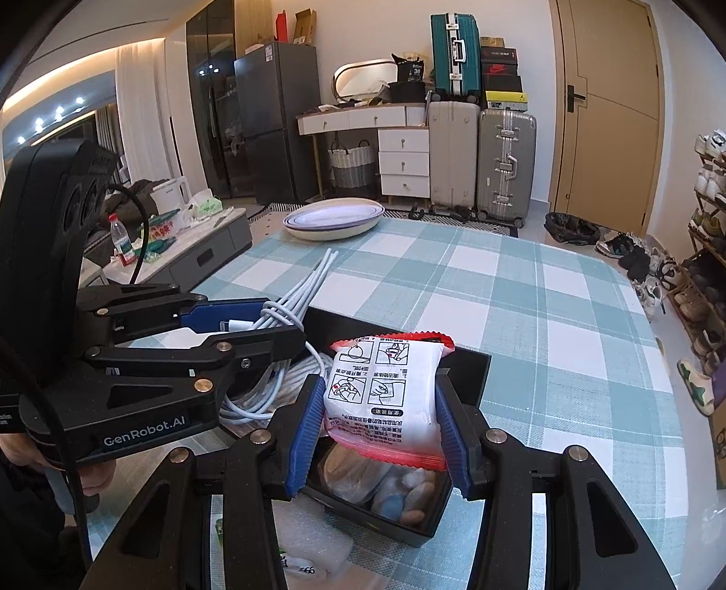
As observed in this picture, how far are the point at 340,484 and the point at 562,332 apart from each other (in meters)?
0.286

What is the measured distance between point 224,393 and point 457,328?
25.4 centimetres

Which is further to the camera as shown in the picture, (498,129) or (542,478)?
(498,129)

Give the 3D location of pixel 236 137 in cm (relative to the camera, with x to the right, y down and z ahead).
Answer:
(-119.3, -149.0, 220.0)

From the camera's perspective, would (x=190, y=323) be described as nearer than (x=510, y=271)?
Yes

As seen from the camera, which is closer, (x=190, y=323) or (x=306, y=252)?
(x=190, y=323)

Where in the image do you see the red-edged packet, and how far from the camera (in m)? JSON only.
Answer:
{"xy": [387, 390], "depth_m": 0.110}

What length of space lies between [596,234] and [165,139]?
13.492ft

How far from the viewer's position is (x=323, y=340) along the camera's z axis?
0.240 meters

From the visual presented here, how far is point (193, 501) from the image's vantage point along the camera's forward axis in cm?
5.2

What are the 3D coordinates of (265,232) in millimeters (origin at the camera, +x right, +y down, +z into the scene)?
(-653, -426, 1814)

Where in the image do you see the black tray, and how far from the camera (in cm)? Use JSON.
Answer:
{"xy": [462, 376], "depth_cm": 18.0}

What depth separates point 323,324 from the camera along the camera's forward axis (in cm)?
22.8

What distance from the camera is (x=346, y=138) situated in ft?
6.948

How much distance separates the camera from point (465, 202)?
1696 mm

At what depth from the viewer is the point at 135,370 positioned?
8.2 cm

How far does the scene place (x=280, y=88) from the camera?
169.7cm

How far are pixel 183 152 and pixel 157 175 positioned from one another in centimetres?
51.6

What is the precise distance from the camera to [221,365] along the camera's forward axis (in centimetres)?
10.5
